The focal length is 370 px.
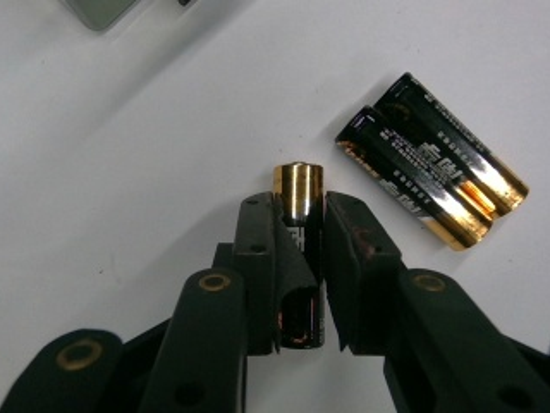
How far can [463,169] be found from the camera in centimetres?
10.6

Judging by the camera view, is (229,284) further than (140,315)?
No

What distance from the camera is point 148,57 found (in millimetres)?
113

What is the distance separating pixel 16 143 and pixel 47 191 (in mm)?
17

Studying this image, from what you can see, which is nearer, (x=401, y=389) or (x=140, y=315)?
(x=401, y=389)

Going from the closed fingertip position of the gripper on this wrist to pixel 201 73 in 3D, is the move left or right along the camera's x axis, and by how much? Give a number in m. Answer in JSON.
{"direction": "left", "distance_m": 0.028}

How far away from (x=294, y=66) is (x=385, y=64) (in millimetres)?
29

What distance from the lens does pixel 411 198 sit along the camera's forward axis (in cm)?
10.6

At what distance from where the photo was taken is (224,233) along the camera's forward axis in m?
0.11

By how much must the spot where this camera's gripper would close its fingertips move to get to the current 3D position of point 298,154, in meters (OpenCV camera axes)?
(0.001, -0.024, 0.000)

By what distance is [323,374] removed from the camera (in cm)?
10.7

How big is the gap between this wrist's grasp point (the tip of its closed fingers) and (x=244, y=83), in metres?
0.05

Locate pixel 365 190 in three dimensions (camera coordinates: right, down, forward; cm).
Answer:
(2.7, -0.5, 11.5)

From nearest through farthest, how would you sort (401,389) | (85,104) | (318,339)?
(401,389) → (318,339) → (85,104)

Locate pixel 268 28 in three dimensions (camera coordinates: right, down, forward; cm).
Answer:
(-0.2, -5.6, 11.7)

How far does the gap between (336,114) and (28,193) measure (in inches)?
3.71

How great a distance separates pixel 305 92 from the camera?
0.381 ft

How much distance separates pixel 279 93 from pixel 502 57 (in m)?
0.07

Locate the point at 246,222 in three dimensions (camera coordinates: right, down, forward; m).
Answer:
(-0.006, 0.004, 0.082)

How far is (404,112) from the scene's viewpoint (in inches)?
4.19

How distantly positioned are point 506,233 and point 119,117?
124 mm

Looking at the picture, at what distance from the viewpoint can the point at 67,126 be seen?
0.355ft

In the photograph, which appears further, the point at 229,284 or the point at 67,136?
the point at 67,136

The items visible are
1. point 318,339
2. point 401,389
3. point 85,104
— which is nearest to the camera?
point 401,389

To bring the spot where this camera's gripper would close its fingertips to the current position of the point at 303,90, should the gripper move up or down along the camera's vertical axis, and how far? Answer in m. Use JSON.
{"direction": "up", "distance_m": 0.044}

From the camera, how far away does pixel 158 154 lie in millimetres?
110

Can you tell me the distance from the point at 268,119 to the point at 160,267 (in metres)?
0.05
